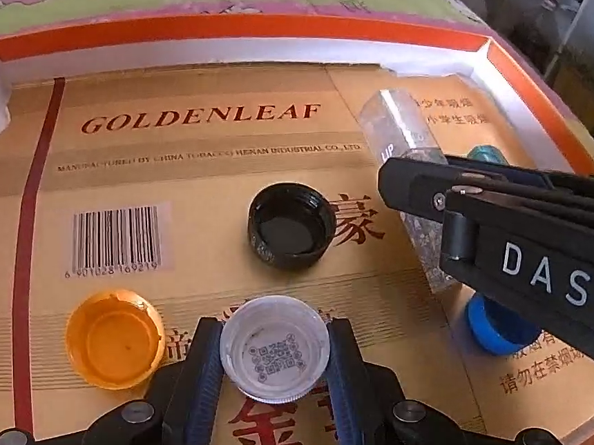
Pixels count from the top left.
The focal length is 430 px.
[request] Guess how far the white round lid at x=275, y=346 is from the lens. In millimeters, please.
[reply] 123 millimeters.
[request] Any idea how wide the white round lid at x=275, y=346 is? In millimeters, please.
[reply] 32 millimeters.
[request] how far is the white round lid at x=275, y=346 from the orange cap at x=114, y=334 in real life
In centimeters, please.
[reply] 4.8 centimeters.
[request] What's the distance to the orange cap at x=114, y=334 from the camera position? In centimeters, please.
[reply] 11.7 centimeters.
